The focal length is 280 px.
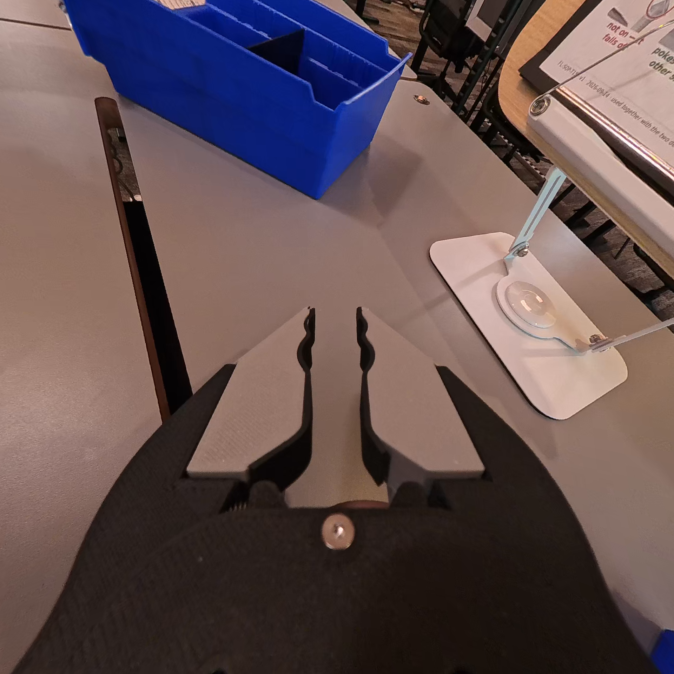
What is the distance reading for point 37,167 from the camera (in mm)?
248

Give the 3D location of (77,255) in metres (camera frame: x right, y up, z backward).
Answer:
(-0.201, 0.063, -0.219)

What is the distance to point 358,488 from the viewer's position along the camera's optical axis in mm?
191

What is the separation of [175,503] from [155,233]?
26.0 centimetres

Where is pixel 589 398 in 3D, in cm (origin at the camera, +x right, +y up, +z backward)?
(25.1, -6.2, -28.1)

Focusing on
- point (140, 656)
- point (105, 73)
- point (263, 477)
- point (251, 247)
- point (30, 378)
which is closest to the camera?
point (140, 656)

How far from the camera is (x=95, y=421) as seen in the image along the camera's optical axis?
17.1cm

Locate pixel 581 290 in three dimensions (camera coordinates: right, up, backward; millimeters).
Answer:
(327, 62, -379)

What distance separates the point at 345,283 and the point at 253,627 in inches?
10.08

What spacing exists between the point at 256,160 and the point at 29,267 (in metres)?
0.227

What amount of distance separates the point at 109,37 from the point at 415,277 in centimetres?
37.9

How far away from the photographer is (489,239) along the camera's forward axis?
0.374 metres

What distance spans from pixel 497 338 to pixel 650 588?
0.696ft

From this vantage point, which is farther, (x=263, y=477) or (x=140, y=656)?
(x=263, y=477)

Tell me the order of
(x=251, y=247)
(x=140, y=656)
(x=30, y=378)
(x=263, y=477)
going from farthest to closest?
(x=251, y=247), (x=30, y=378), (x=263, y=477), (x=140, y=656)

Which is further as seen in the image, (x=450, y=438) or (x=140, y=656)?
(x=450, y=438)

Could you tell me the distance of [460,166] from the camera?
0.463 metres

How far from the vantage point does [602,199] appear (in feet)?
0.631

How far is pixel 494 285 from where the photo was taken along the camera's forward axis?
33.2 centimetres

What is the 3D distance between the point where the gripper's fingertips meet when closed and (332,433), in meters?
0.099

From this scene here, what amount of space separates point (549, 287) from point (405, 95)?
0.471 metres

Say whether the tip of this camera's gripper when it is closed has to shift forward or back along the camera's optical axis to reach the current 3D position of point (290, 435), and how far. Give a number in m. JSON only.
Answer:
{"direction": "back", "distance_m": 0.082}

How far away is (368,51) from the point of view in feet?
1.162

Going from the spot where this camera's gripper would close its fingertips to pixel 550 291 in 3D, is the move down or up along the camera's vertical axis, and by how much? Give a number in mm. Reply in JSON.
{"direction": "up", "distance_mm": 42}

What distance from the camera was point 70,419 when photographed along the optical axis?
168 millimetres

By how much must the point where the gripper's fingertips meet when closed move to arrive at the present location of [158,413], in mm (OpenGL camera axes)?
(-115, -64, -30)

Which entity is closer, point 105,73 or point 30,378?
point 30,378
